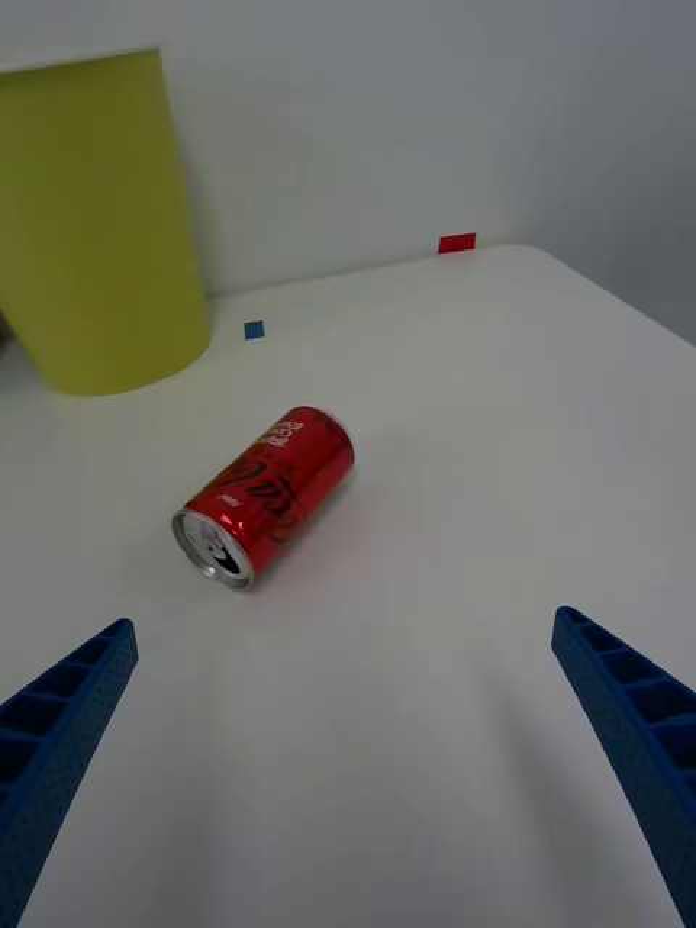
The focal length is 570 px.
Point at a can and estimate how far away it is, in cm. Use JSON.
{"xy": [266, 495], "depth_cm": 28.7}
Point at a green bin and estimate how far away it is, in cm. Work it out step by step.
Location: (94, 218)
Endpoints: (65, 63), (117, 393)
Size in pixels = √((117 - 65)² + (393 - 63)²) = 334 px
Physical size ≈ 23.1 cm
Depth = focal length × physical size / size in pixels = 570 × 23.1 / 334 = 39.4 cm
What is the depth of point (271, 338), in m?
0.534
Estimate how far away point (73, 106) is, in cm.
34.7
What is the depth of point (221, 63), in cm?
50.5
